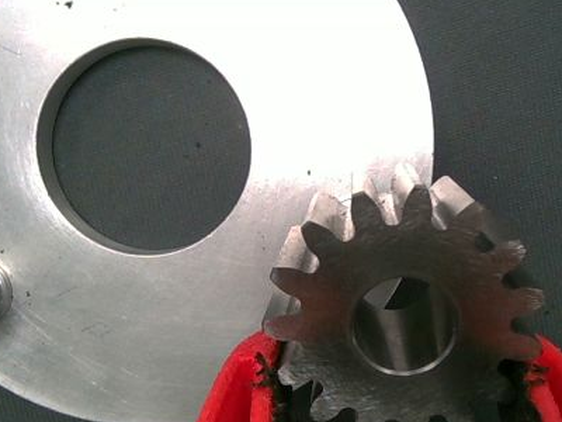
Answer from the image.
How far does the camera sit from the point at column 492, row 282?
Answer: about 73mm
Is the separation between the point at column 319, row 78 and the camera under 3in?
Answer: no
